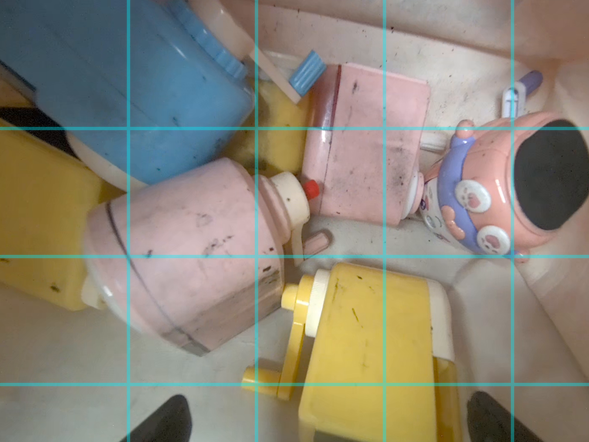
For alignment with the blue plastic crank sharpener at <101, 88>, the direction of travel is left.
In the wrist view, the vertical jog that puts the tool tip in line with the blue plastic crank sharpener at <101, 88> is nine centimetres up.
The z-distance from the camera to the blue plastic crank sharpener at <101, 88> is eleven centimetres.
